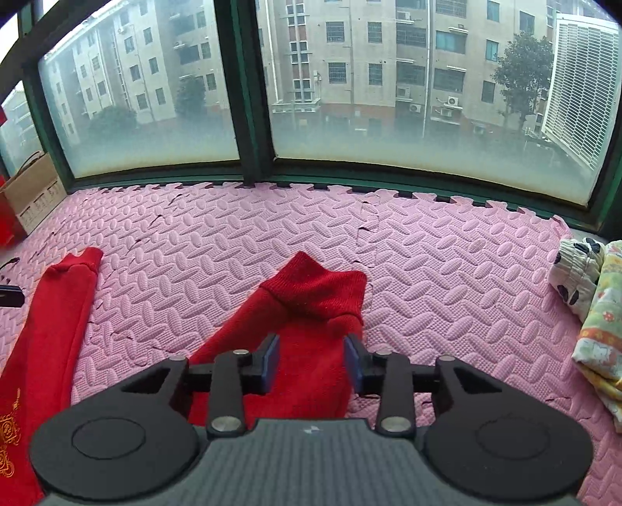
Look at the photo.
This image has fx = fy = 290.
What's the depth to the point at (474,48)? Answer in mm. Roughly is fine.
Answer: Estimated at 245 millimeters.
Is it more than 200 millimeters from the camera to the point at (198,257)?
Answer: yes
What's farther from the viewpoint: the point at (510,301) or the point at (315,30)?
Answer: The point at (315,30) is further away.
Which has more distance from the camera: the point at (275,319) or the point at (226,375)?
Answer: The point at (275,319), I'd say.
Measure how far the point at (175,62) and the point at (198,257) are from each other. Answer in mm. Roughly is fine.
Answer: My estimate is 339 millimeters.
